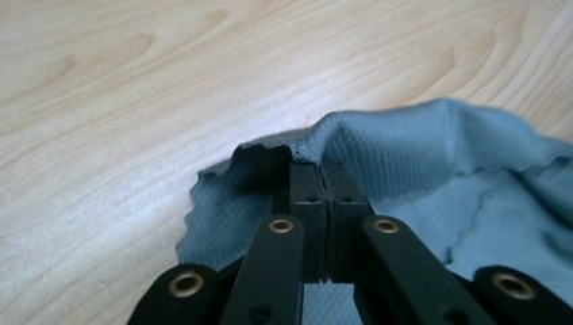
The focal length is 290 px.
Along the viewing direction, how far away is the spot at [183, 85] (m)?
0.163 meters

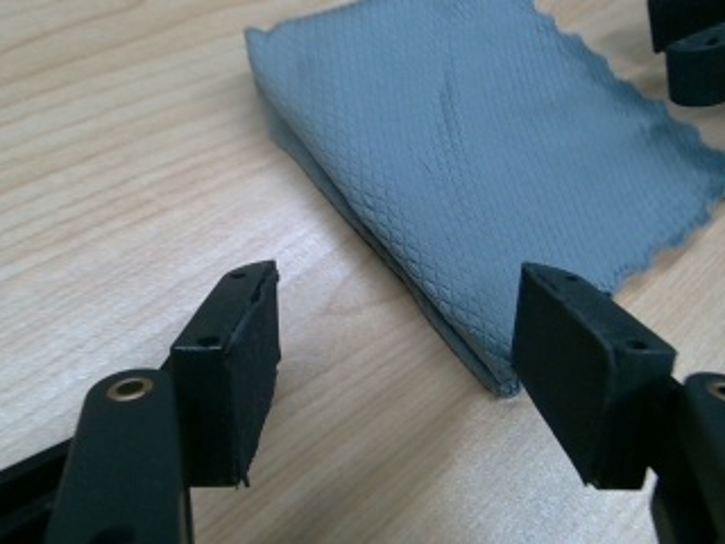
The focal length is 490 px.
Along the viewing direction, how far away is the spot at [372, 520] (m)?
0.102 meters

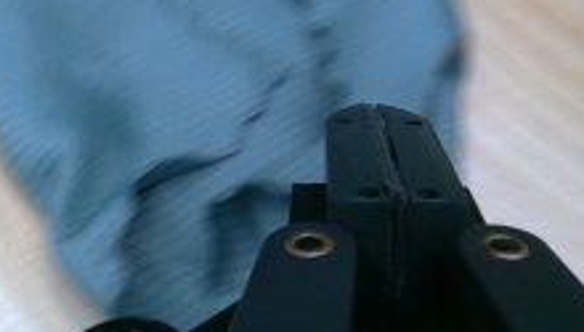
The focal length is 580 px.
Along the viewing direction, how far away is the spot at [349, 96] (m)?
0.159 meters

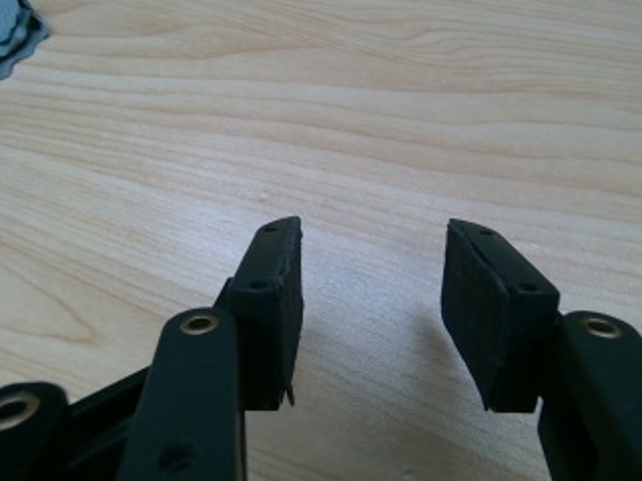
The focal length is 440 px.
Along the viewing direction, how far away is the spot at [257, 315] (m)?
0.073 meters

